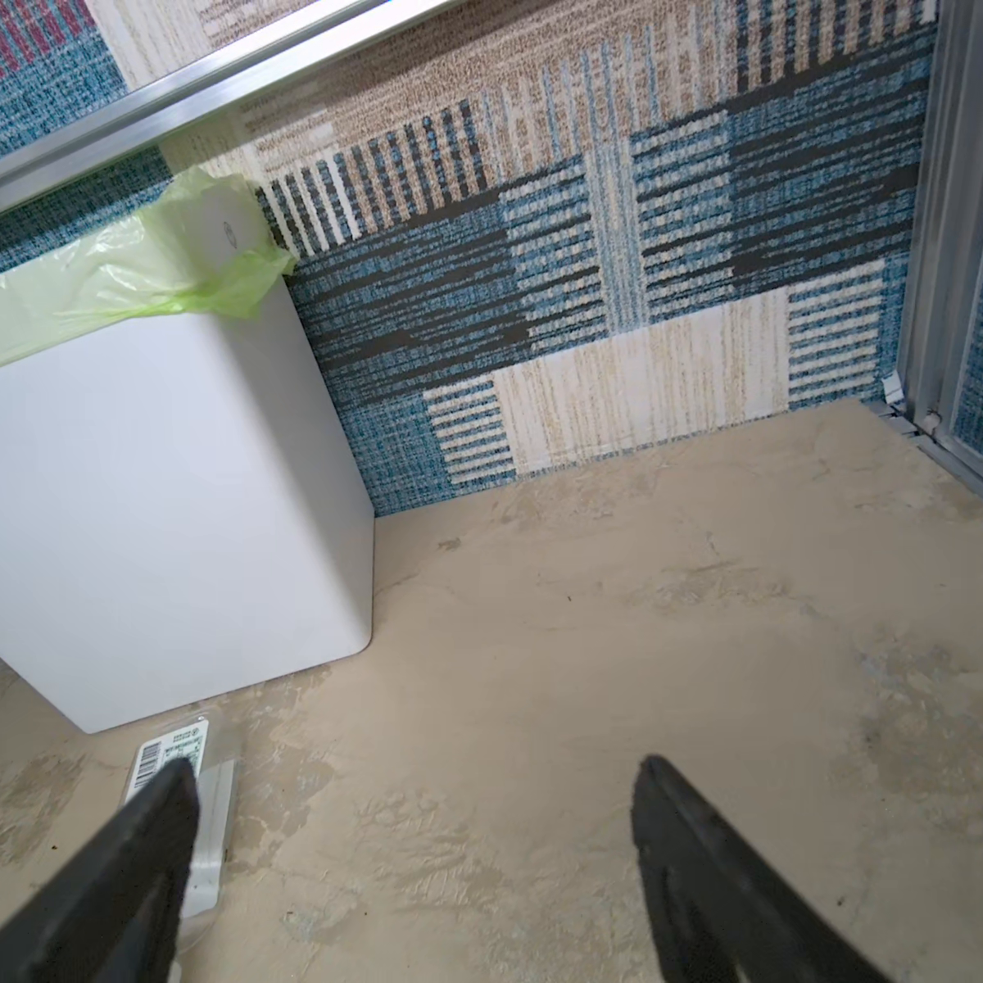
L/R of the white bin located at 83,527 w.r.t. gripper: Left.
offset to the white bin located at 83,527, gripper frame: 212 mm left / 96 mm down / 248 mm forward.
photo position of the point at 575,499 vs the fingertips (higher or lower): Higher.
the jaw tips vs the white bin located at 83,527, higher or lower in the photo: Lower.
